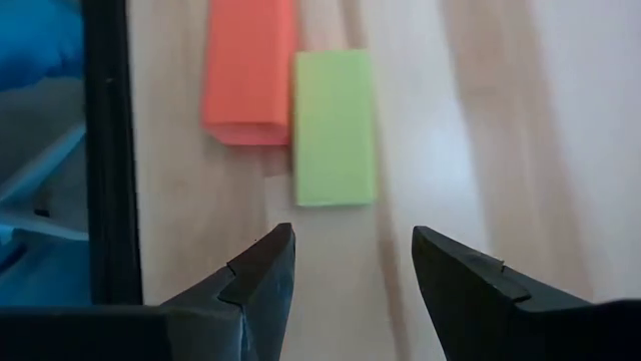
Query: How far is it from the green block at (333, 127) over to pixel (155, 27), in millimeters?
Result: Approximately 99 millimeters.
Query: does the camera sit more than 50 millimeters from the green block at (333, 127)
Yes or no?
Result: yes
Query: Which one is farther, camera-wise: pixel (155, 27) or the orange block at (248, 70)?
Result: Pixel (155, 27) is more distant.
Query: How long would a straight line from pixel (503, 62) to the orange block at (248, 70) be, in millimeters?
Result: Around 107 millimeters.
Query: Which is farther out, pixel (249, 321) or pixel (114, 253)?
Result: Probably pixel (114, 253).
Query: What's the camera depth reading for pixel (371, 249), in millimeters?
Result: Roughly 130 millimeters from the viewpoint.
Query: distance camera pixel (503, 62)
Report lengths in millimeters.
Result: Estimated at 138 millimeters.
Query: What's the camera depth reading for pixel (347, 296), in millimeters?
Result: Looks like 128 millimeters.
